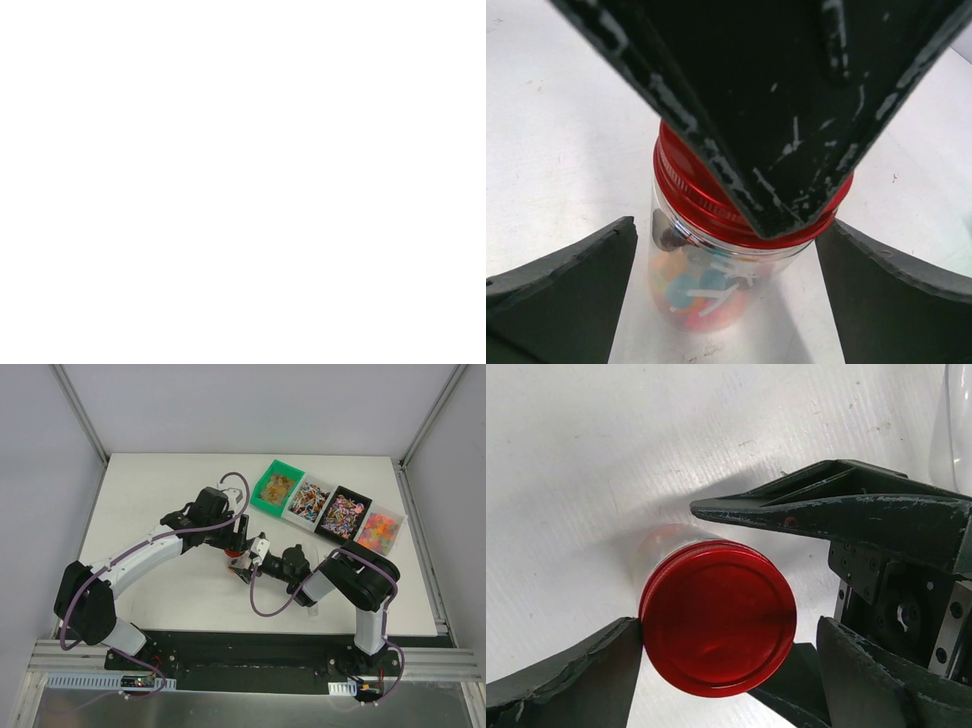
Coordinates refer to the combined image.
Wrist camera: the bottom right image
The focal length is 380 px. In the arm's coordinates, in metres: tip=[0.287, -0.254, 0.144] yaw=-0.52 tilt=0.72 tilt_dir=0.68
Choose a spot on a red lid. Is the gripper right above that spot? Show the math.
Red lid: at (718, 618)
Going straight down, the gripper lands at: (728, 626)
Offset right in the picture: about -0.005 m
Offset up in the picture: about 0.004 m
Picture right, in the arm's axes = (cos(yaw), sin(yaw)) = (cos(-0.52), sin(-0.52)) = (0.868, -0.497)
Picture up, in the arm's axes = (-sin(yaw), cos(yaw)) = (0.497, 0.868)
Move = offset right * picture right + offset up * picture up = -0.005 * (0.868, -0.497) + 0.004 * (0.497, 0.868) = (-0.002, 0.006) m
Target = tip + move = (0.287, -0.254) + (-0.002, 0.006) = (0.285, -0.248) m
Length of the move = sqrt((-0.002)^2 + 0.006^2) = 0.006 m
Lined up (within 0.02 m)? 0.006 < 0.02, so yes
